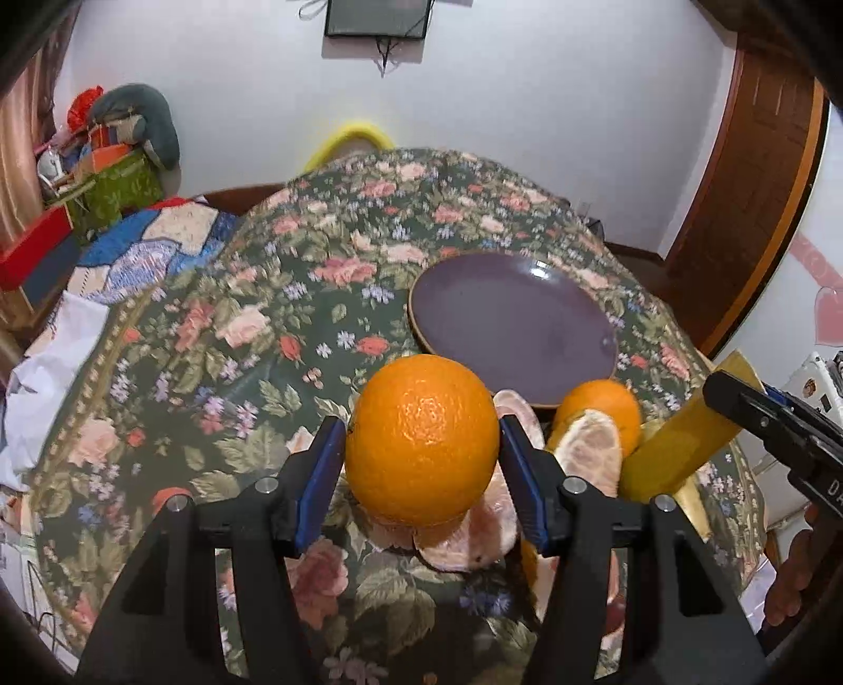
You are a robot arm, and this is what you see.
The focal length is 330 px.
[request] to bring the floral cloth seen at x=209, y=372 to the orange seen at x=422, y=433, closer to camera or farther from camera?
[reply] Closer.
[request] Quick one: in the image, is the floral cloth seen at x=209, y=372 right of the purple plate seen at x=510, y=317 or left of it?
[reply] Left.
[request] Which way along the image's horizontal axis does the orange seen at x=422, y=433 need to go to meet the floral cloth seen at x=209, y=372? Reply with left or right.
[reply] Left.
